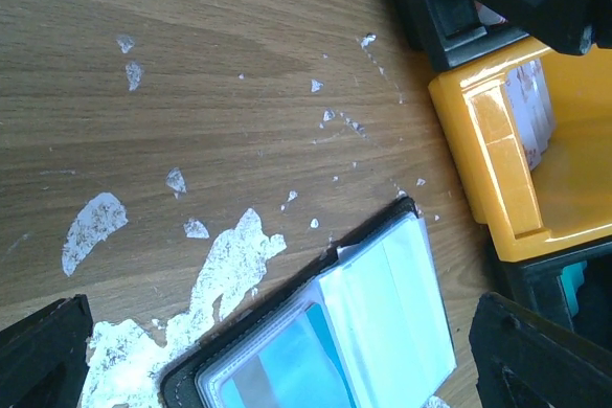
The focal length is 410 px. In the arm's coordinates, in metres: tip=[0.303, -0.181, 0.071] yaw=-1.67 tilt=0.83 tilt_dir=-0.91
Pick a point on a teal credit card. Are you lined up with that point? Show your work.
Teal credit card: at (294, 382)
Going straight down, the gripper lands at: (170, 286)
Error right in the image ≈ 0.046 m
Error up in the image ≈ -0.041 m
Image right, in the arm's axes = (cos(yaw), sin(yaw)) = (cos(-1.67), sin(-1.67)) = (-0.099, -0.995)
Image up, in the arm's axes = (-sin(yaw), cos(yaw)) = (0.995, -0.099)
Move = error right × image right + error up × image up = 0.046 × (-0.099, -0.995) + (-0.041) × (0.995, -0.099) = (-0.045, -0.042) m
Goal = tip + move = (0.303, -0.181) + (-0.045, -0.042) = (0.258, -0.223) m
Length of the move = √((-0.045)² + (-0.042)²) = 0.062 m
Lined up (within 0.02 m)? 0.062 ≥ 0.02, so no
